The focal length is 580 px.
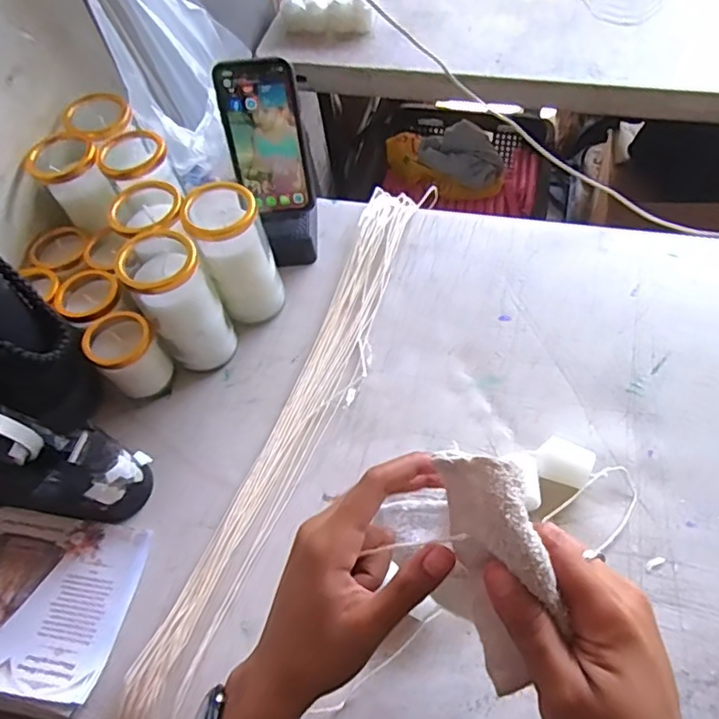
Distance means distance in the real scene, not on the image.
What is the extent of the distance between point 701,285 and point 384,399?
372mm

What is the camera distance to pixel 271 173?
62.4cm

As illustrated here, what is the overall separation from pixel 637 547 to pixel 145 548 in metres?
0.43

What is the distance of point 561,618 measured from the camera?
25.3 centimetres

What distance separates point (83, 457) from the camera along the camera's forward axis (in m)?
0.47

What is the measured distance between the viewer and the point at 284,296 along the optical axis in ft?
2.16

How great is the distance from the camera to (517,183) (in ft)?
3.88

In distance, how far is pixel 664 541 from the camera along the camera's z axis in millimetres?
476

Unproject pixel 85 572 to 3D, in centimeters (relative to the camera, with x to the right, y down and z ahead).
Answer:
(-23.6, 18.5, 52.2)

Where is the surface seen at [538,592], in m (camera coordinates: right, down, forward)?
(0.078, 0.101, 0.244)

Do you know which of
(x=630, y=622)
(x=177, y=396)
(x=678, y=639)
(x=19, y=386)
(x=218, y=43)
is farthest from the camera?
(x=218, y=43)

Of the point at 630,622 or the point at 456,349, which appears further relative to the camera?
the point at 456,349

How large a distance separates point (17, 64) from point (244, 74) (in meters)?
0.24

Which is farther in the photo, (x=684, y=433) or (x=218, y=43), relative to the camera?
(x=218, y=43)

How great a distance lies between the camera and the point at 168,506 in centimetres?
54.6

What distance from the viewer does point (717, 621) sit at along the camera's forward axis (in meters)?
0.43

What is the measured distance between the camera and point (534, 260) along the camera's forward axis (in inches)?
25.73

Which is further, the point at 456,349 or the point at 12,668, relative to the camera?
the point at 456,349

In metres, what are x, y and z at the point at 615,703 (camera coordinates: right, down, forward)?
(0.107, 0.144, 0.231)

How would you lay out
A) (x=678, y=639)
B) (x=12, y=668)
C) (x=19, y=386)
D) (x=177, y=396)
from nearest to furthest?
1. (x=678, y=639)
2. (x=12, y=668)
3. (x=19, y=386)
4. (x=177, y=396)

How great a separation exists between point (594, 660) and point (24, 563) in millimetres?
496

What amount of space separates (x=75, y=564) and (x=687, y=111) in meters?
0.98

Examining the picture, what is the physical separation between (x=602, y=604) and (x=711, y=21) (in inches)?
40.79
